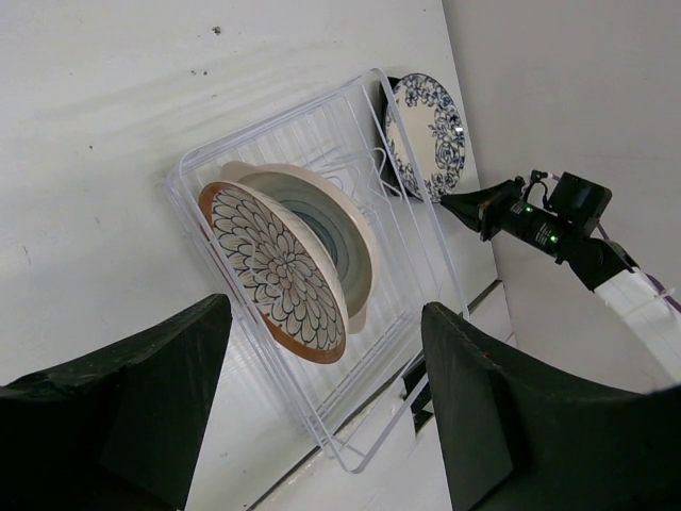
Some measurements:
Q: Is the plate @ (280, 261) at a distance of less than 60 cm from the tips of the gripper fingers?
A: yes
